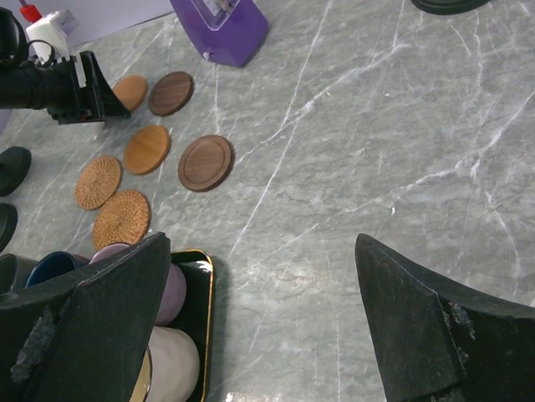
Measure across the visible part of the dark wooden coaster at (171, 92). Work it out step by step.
Physical size ≈ 9.0 cm
Edges: (152, 112), (189, 75)
Size in pixels = √((189 − 152)² + (112 − 75)²) = 52 px
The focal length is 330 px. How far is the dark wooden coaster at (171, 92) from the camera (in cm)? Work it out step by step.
Depth = focal length × physical size / size in pixels = 330 × 9.0 / 52 = 57.1 cm
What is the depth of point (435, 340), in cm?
7.4
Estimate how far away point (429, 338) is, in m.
0.077
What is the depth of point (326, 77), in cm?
45.4
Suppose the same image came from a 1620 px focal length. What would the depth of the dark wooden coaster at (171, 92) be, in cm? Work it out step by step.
Depth = focal length × physical size / size in pixels = 1620 × 9.0 / 52 = 280.4 cm
